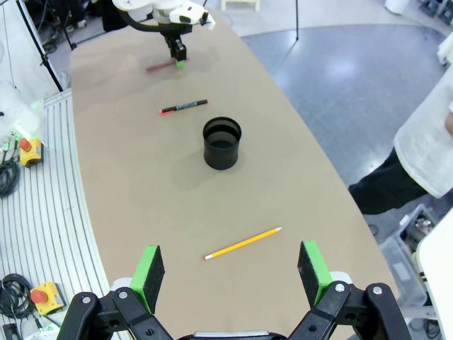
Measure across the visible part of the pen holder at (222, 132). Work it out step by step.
Physical size: about 12.0 cm
Opposite edges: (221, 117), (221, 169)
Apparent size = 169 - 117 = 52 px
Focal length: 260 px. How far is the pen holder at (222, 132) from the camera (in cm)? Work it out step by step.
Depth = focal length * physical size / apparent size = 260 * 12.0 / 52 = 60.0 cm
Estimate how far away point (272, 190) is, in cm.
59.0
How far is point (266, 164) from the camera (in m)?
0.617
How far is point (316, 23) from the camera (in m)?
2.518
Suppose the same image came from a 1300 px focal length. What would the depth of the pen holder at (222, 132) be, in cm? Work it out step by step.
Depth = focal length * physical size / apparent size = 1300 * 12.0 / 52 = 300.0 cm
